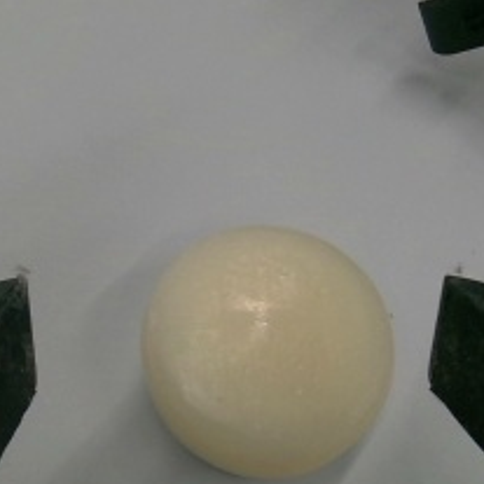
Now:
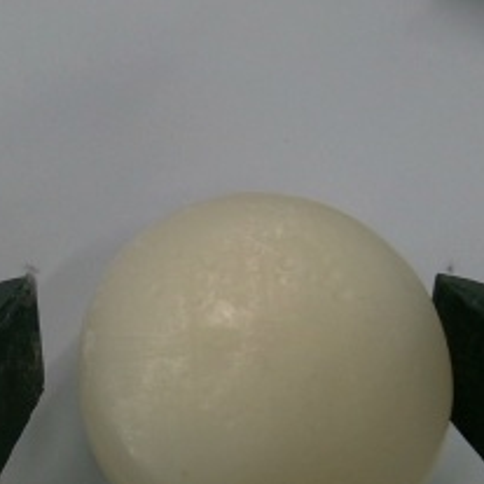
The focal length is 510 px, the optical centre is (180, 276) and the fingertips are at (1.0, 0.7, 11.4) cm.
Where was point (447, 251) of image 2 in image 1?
[401, 272]
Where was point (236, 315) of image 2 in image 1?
[252, 303]
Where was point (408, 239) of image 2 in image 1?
[371, 263]
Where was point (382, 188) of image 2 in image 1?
[351, 225]
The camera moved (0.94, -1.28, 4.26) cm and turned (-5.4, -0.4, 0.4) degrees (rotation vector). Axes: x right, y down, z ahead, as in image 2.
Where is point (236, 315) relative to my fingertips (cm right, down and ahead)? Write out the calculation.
Match in image 1: (252, 303)
Lens distortion: small
Corrected for the turn = (252, 303) rotated by (5.4, 0.4, -0.4) degrees = (256, 254)
Shift in y = 254 - 315 = -61 px
Pixels from centre = 254 - 276 = -22 px
Depth = (focal length * move down - pixels from centre * move ahead) / shift = (510 * (-1.28) - (-22) * 4.26) / (-61) = (-652.8 - (-93.72)) / (-61) = -559.08 / (-61) = 9.2 cm
Right of the camera = (x - centre x) * depth / focal length = (236 - 180) * 9.2 / 510 = 1.0 cm
Down from the camera = (y - centre y) * depth / focal length = (315 - 276) * 9.2 / 510 = 0.7 cm
Offset = (right, down, depth) - fingertips = (1.0, 0.7, 9.2) - (1.0, 0.7, 11.4) = (0.0, 0.0, -2.2) cm
Between the fingers? yes
